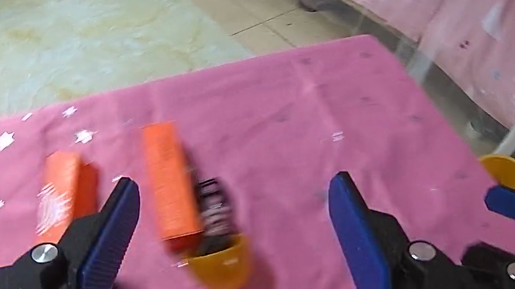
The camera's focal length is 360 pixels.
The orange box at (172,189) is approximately 2.6 centimeters in width.
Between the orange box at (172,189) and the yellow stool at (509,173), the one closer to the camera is the orange box.
